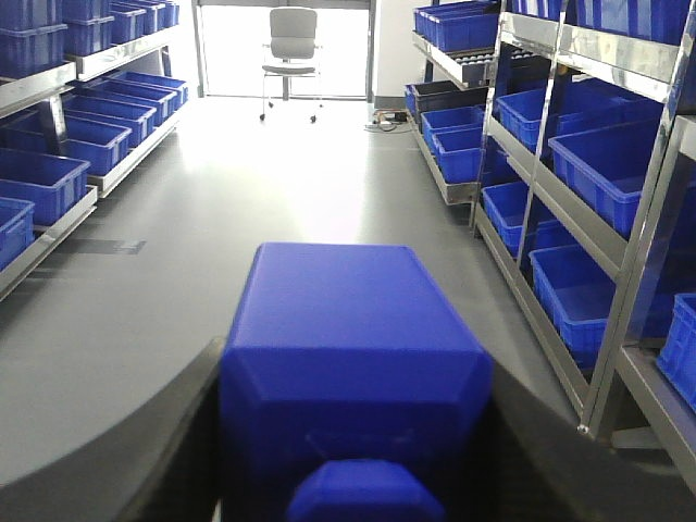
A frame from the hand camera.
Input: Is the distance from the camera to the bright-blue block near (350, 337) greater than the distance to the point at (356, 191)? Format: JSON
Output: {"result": false}
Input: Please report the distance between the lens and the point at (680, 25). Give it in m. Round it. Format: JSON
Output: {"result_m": 1.1}
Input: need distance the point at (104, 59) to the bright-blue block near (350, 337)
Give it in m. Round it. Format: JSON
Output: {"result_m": 2.9}
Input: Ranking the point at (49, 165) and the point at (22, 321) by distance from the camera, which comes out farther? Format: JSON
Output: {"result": "point at (49, 165)"}
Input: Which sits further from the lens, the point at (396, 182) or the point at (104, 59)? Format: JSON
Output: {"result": "point at (396, 182)"}
